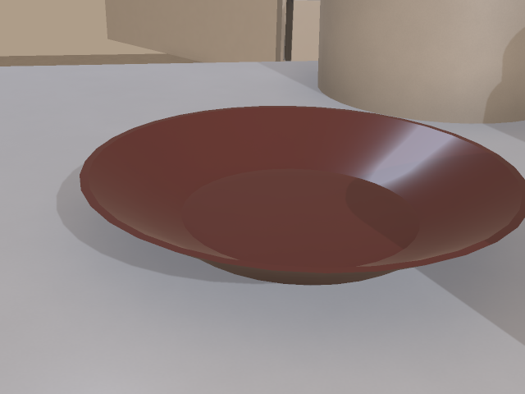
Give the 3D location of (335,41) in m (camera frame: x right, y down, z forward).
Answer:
(0.046, -0.100, 0.418)

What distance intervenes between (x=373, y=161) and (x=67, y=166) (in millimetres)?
144

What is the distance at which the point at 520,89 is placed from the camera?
386 millimetres

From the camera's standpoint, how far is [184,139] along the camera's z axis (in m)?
0.30

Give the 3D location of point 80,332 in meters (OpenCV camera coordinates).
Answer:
(-0.052, 0.039, 0.189)

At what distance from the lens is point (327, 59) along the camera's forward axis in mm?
432

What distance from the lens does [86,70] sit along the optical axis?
1.621ft

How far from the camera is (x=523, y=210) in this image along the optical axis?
21.6cm

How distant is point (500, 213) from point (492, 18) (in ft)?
0.60

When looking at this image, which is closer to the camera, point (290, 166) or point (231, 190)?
point (231, 190)

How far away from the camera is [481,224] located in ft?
0.73

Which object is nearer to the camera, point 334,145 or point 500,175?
point 500,175

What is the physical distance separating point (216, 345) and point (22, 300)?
0.214ft

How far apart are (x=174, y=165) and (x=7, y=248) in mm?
79

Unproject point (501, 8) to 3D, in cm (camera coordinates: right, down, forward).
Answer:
(13.2, -10.4, 36.2)

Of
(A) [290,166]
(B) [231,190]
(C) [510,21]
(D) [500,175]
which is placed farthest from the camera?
(C) [510,21]

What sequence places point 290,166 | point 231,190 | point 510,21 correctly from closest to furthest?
1. point 231,190
2. point 290,166
3. point 510,21

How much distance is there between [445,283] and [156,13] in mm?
4592

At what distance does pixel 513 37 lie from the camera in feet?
1.21

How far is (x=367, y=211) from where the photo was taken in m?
0.26

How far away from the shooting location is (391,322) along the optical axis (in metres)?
0.20

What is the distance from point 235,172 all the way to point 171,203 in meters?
0.05
